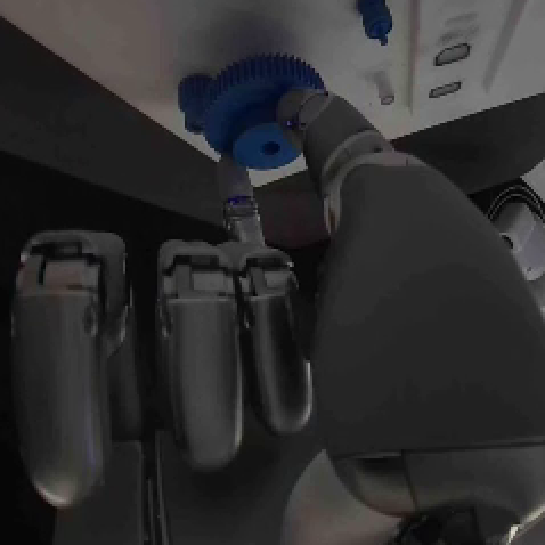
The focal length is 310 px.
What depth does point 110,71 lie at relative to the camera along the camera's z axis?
13.1 cm

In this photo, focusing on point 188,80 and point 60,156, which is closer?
point 188,80

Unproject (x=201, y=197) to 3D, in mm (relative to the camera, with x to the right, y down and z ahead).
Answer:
(-80, -66, 335)

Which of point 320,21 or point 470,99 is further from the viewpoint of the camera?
point 470,99

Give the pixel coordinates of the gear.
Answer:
(247, 106)

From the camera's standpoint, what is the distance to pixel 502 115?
0.24 meters

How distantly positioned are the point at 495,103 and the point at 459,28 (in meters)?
0.14

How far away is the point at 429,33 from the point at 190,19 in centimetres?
12.3

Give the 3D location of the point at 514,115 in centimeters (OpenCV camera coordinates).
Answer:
(26.2, -13.0, 24.5)

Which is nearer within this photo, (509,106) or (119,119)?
(119,119)

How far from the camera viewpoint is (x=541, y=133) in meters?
0.30

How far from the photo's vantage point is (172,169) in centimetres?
25.8

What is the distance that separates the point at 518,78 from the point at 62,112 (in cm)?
33.4

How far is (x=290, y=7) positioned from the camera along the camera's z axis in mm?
116

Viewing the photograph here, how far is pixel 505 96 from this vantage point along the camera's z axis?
0.659ft

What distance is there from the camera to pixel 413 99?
18.5 centimetres

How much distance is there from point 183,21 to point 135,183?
0.18 metres

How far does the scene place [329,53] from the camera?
5.80 inches
